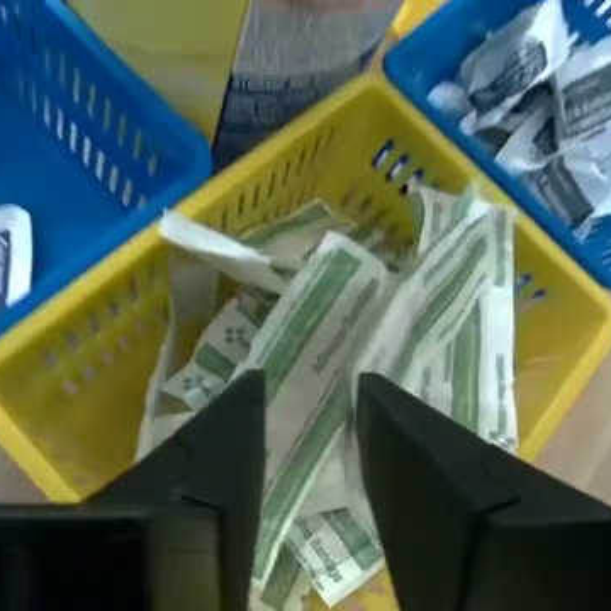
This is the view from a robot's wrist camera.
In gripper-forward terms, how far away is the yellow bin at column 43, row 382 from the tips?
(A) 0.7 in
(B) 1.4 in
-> (B) 1.4 in
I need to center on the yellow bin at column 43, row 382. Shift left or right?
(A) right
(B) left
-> (B) left
